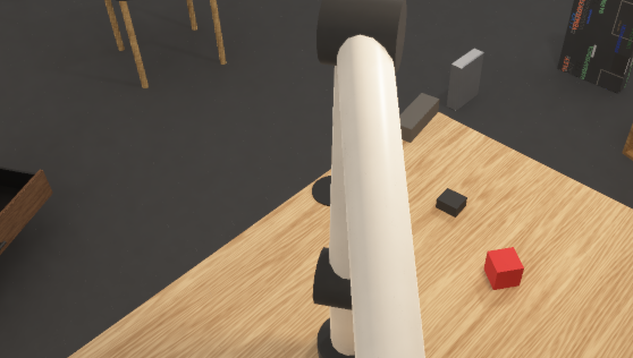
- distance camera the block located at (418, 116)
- 5.0 feet
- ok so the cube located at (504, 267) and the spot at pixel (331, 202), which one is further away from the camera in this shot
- the cube located at (504, 267)
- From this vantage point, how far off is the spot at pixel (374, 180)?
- 2.2 feet
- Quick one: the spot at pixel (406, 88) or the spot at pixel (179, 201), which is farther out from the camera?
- the spot at pixel (406, 88)
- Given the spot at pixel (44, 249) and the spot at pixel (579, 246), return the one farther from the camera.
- the spot at pixel (44, 249)
